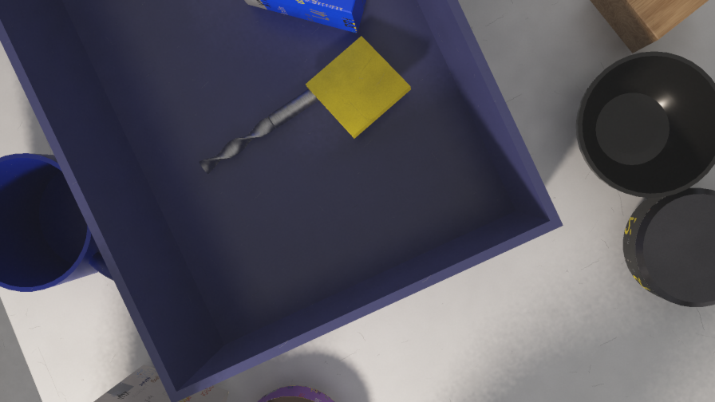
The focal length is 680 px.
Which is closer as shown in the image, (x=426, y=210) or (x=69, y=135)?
(x=69, y=135)

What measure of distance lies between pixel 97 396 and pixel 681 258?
0.456 meters

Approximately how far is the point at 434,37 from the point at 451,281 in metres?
0.187

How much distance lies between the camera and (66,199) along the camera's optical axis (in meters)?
0.536

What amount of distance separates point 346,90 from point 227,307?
0.631 ft

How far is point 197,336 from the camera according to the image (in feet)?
1.601

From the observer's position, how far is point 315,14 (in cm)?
49.2

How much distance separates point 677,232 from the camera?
0.479 meters

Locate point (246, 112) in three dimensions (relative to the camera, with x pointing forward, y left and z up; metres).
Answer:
(0.526, 0.086, 0.068)

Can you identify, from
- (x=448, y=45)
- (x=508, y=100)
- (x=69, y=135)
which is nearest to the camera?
(x=69, y=135)

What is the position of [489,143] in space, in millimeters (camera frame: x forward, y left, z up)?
(491, -95, 41)

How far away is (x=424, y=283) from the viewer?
0.406 metres

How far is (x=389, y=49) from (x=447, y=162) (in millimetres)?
96

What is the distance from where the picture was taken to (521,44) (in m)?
0.515

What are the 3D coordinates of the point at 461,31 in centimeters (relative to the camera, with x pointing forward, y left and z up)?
(39.9, -6.1, 10.0)

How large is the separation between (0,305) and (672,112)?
1439 millimetres

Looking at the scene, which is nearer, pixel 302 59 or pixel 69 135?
pixel 69 135

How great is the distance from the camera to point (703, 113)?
48.4 cm

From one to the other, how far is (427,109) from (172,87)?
0.650ft

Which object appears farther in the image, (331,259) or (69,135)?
(331,259)

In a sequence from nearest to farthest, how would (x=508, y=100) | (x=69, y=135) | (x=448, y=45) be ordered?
(x=69, y=135)
(x=448, y=45)
(x=508, y=100)

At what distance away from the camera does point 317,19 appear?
0.507 meters

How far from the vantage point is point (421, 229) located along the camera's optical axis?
0.522 metres
